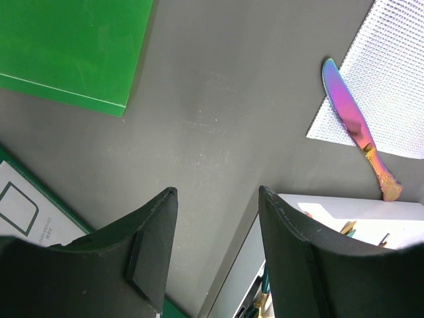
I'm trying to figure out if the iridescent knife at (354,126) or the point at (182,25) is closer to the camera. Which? point at (182,25)
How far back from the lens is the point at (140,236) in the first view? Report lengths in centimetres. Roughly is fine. 8
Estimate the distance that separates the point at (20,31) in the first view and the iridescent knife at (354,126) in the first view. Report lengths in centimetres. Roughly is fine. 25
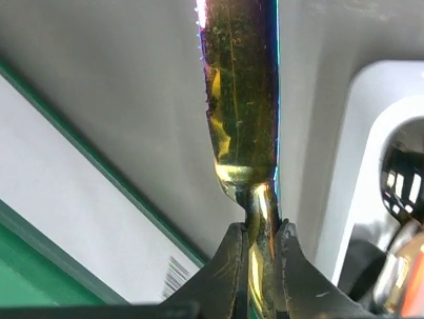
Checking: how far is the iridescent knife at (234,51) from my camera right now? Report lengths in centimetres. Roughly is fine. 10
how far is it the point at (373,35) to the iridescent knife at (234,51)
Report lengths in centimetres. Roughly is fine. 10
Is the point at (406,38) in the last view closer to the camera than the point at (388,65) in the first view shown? Yes
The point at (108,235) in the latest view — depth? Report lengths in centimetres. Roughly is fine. 18
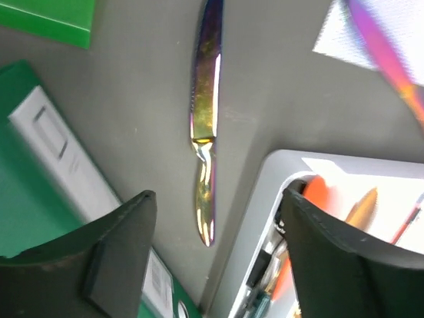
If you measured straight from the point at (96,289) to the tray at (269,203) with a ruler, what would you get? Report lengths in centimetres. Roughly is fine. 17
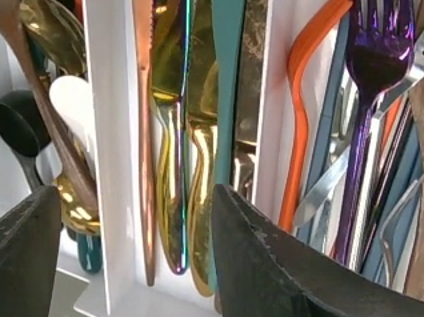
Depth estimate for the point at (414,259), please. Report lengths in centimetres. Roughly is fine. 23
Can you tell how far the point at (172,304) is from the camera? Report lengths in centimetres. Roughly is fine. 32
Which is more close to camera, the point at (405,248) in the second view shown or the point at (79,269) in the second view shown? point at (79,269) in the second view shown
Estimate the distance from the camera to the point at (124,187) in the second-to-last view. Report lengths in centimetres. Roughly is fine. 23
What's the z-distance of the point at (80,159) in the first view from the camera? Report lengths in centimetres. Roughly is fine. 18
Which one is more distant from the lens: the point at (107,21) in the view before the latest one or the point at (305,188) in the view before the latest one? point at (305,188) in the view before the latest one
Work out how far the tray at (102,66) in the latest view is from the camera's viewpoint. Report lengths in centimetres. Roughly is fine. 23
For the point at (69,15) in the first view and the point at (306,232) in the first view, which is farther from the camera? point at (69,15) in the first view
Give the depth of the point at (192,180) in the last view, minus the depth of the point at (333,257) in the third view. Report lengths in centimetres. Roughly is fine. 18
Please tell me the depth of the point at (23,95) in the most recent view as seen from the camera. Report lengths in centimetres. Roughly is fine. 27
